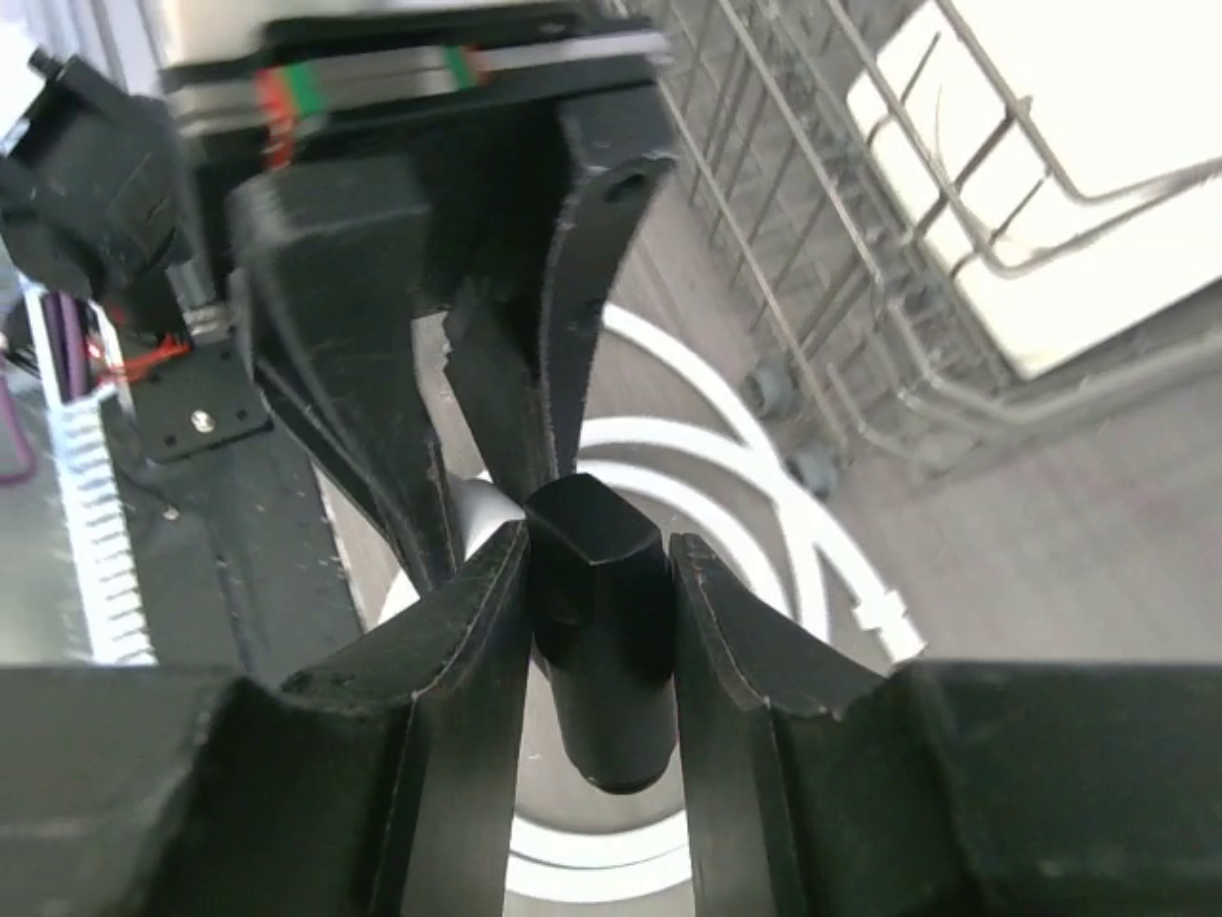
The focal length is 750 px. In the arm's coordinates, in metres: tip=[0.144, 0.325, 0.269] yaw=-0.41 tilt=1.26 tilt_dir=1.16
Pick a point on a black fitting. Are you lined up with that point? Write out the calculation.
Black fitting: pixel (600, 593)
Going straight down, the gripper lands at: (599, 547)
Gap right in the picture ≈ 0.000 m
Gap up in the picture ≈ -0.015 m
Picture right, in the arm's axes = (cos(yaw), sin(yaw)) = (cos(-0.41), sin(-0.41)) = (0.917, -0.399)
Picture up, in the arm's axes = (-sin(yaw), cos(yaw)) = (0.399, 0.917)
Move = gap right * picture right + gap up * picture up = 0.000 * (0.917, -0.399) + (-0.015) * (0.399, 0.917) = (-0.006, -0.014) m
Target = tip + move = (0.144, 0.325) + (-0.006, -0.014) = (0.138, 0.311) m
Length of the move = sqrt((-0.006)^2 + (-0.014)^2) = 0.015 m
Lined up (within 0.02 m)? 0.015 < 0.02, so yes
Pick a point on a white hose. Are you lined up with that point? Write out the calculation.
White hose: pixel (566, 868)
Going straight down, the gripper lands at: (599, 547)
Gap right in the picture ≈ -0.012 m
Gap up in the picture ≈ -0.086 m
Picture right, in the arm's axes = (cos(yaw), sin(yaw)) = (cos(-0.41), sin(-0.41)) = (0.917, -0.399)
Picture up, in the arm's axes = (-sin(yaw), cos(yaw)) = (0.399, 0.917)
Move = gap right * picture right + gap up * picture up = -0.012 * (0.917, -0.399) + (-0.086) * (0.399, 0.917) = (-0.045, -0.074) m
Target = tip + move = (0.144, 0.325) + (-0.045, -0.074) = (0.099, 0.251) m
Length of the move = sqrt((-0.045)^2 + (-0.074)^2) = 0.087 m
Lined up (within 0.02 m)? 0.087 >= 0.02, so no
